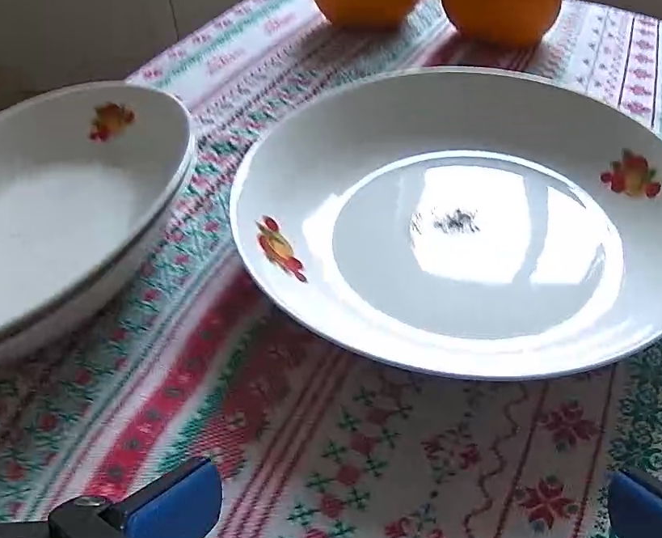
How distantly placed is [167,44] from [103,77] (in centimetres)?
26.9

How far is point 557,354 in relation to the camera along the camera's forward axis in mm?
177

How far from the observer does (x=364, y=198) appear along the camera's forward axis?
0.257m

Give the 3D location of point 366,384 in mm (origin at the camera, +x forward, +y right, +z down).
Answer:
(193, 11, 37)

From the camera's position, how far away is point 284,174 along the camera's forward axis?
0.248 metres

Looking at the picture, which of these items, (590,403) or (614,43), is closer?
(590,403)

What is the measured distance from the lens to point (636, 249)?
21.4 centimetres

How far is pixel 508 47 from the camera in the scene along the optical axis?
14.56 inches

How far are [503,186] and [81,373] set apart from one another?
19.2 centimetres

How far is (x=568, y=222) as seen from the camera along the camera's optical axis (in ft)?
0.780

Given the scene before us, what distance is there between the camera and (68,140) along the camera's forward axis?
30.3 centimetres

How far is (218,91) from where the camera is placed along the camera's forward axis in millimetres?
363

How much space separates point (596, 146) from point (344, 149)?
0.375 ft

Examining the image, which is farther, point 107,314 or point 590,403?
point 107,314

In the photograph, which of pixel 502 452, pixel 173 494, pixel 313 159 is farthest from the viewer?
pixel 313 159

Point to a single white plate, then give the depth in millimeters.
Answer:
[474, 218], 244 millimeters

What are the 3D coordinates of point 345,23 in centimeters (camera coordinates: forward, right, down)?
(40.8, 0.6, -17.6)
